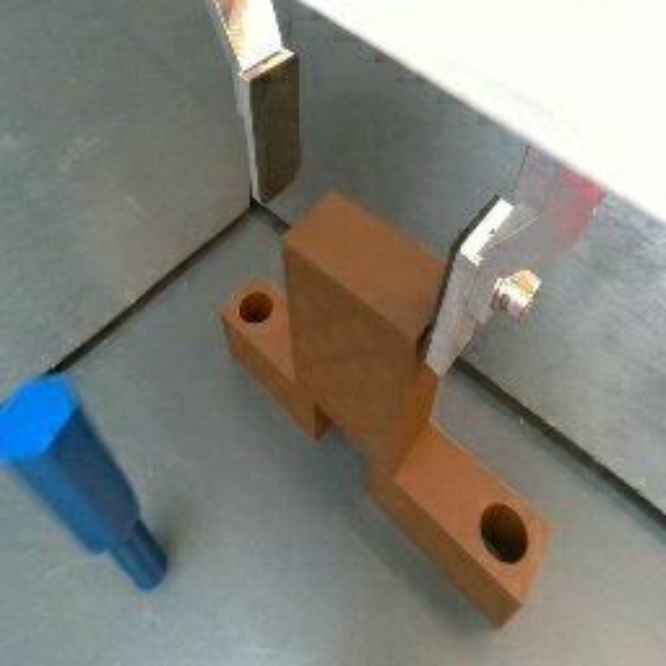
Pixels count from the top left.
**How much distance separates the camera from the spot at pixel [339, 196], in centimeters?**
Approx. 16.3 centimeters.

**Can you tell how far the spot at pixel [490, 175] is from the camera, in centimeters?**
Approx. 23.6 centimeters.

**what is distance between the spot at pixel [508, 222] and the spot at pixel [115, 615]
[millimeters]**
Approx. 197 millimeters.

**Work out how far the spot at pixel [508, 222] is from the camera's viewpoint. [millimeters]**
Approx. 103 millimeters.

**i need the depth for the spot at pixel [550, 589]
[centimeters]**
Approx. 18.3 centimeters.

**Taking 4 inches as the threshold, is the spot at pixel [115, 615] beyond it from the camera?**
Yes.

